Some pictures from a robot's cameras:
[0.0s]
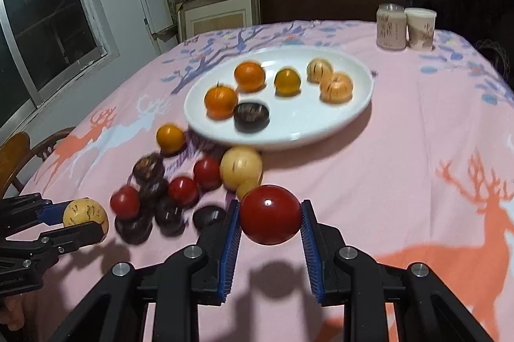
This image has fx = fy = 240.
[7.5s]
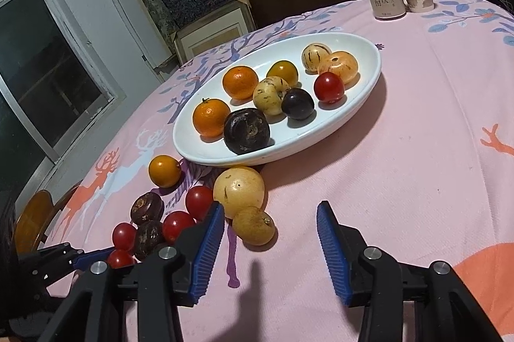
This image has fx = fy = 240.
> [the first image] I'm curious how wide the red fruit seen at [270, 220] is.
3 cm
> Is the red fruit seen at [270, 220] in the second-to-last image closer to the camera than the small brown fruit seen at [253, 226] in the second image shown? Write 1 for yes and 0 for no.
1
